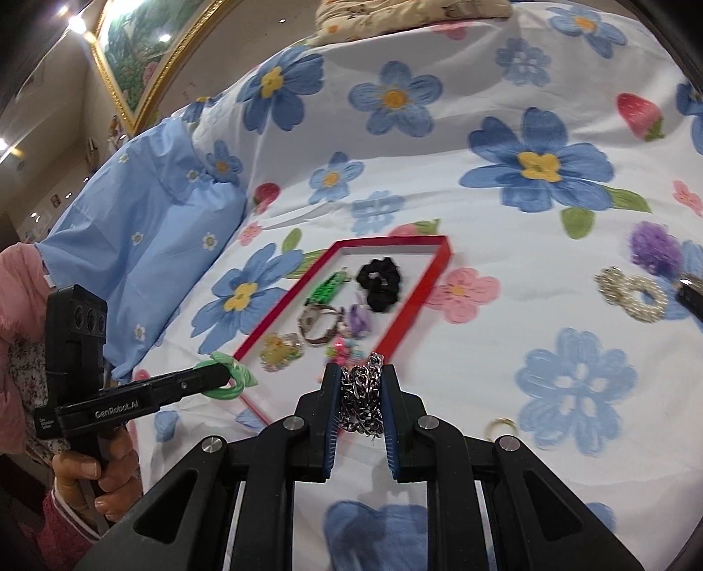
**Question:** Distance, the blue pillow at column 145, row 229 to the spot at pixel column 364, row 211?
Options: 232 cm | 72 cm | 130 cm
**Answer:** 72 cm

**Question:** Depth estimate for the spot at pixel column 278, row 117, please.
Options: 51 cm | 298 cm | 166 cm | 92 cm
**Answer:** 51 cm

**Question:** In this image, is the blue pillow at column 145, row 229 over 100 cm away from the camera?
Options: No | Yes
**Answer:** No

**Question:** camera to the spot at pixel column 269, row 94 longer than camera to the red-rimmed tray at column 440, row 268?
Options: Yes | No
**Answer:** Yes

